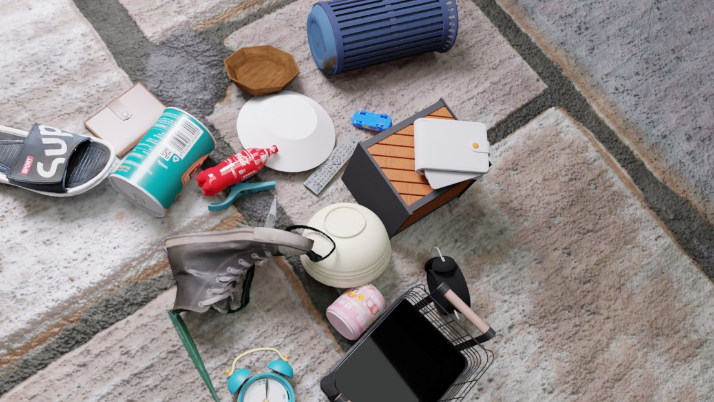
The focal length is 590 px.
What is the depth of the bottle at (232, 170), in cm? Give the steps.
Edges: (201, 186), (277, 147)
Physical span across the view: about 13.9 cm
Span in pixels = sqrt((277 - 201)^2 + (186 - 147)^2) = 85 px
Distance = focal length * physical span / span in pixels = 590 * 13.9 / 85 = 96.5 cm
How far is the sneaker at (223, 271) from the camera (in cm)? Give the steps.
Edges: (167, 258), (312, 243)
Physical span across the view: about 21.6 cm
Span in pixels = sqrt((312 - 167)^2 + (258 - 243)^2) = 146 px
Distance = focal length * physical span / span in pixels = 590 * 21.6 / 146 = 87.3 cm
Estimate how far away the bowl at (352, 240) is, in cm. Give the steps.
Edges: (300, 256), (391, 255)
Physical span across the view: about 14.5 cm
Span in pixels = sqrt((391 - 300)^2 + (256 - 255)^2) = 91 px
Distance = focal length * physical span / span in pixels = 590 * 14.5 / 91 = 94.0 cm
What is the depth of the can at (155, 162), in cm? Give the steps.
Edges: (195, 117), (132, 202)
Physical span across the view: about 16.7 cm
Span in pixels = sqrt((195 - 132)^2 + (202 - 117)^2) = 106 px
Distance = focal length * physical span / span in pixels = 590 * 16.7 / 106 = 93.0 cm
